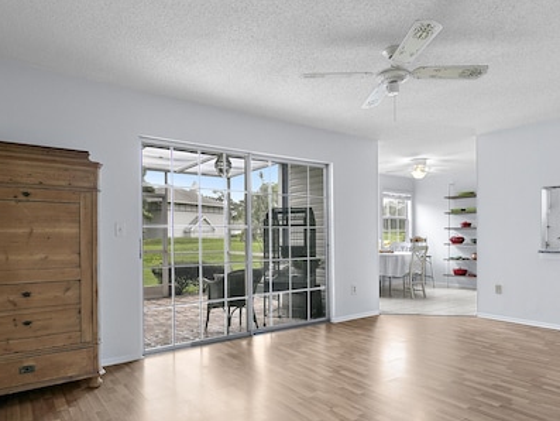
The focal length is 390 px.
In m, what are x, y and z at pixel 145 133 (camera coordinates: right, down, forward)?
(-1.30, -0.73, 3.77)

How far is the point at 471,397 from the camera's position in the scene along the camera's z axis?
2721 mm

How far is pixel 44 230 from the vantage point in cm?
272

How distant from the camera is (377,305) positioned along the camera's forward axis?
224 inches

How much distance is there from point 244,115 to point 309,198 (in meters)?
1.38

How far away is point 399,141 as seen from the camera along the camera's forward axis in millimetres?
6057

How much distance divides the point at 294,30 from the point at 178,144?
1.83 metres

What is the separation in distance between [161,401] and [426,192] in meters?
8.51

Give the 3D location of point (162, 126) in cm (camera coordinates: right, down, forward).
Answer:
(-116, -82, 388)

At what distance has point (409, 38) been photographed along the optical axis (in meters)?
2.33

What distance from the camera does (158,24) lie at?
103 inches

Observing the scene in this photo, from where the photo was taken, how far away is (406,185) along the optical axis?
9845 millimetres

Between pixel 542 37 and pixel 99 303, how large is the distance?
3873mm

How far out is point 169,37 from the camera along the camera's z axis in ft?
9.10

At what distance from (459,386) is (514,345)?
5.06 feet

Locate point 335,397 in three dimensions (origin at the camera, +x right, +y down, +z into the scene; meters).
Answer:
(0.38, 1.31, 2.71)

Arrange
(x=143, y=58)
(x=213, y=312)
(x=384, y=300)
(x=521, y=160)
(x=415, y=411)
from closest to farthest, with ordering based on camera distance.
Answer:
(x=415, y=411), (x=143, y=58), (x=213, y=312), (x=521, y=160), (x=384, y=300)

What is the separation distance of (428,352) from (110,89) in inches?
152

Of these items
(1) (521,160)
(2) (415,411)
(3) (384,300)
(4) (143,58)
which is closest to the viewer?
(2) (415,411)

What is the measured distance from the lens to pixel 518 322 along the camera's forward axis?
509 cm

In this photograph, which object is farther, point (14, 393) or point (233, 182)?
point (233, 182)

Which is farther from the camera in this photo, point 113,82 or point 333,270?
point 333,270

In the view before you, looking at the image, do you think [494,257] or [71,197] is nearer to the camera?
[71,197]
